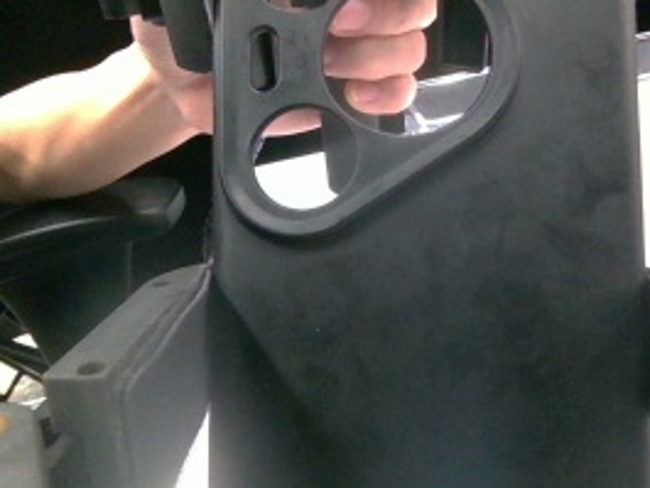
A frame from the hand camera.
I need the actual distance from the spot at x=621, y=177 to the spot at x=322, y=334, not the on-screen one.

roughly 2.2 in

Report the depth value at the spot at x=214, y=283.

roughly 3.6 in

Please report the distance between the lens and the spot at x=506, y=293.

roughly 3.2 in

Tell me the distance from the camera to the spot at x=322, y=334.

roughly 3.4 in

